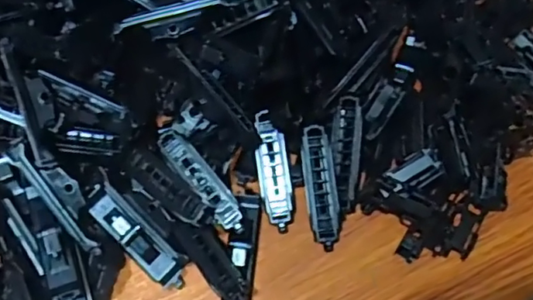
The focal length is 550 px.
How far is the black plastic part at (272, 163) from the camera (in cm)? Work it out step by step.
Endpoints: (264, 109), (283, 232)
Real size ≈ 8.2 cm
Apparent size = sqrt((283 - 264)^2 + (232 - 109)^2) = 124 px
Depth = focal length * real size / apparent size = 550 * 8.2 / 124 = 36.4 cm
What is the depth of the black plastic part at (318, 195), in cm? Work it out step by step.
Endpoints: (311, 125), (329, 251)
Real size ≈ 8.2 cm
Apparent size = sqrt((329 - 311)^2 + (251 - 125)^2) = 127 px
Depth = focal length * real size / apparent size = 550 * 8.2 / 127 = 35.5 cm
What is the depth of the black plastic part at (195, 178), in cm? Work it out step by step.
Endpoints: (157, 131), (242, 229)
Real size ≈ 8.1 cm
Apparent size = sqrt((242 - 157)^2 + (229 - 131)^2) = 130 px
Depth = focal length * real size / apparent size = 550 * 8.1 / 130 = 34.3 cm
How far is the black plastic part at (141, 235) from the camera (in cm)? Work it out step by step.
Endpoints: (89, 192), (183, 284)
Real size ≈ 8.1 cm
Apparent size = sqrt((183 - 89)^2 + (284 - 192)^2) = 132 px
Depth = focal length * real size / apparent size = 550 * 8.1 / 132 = 33.8 cm
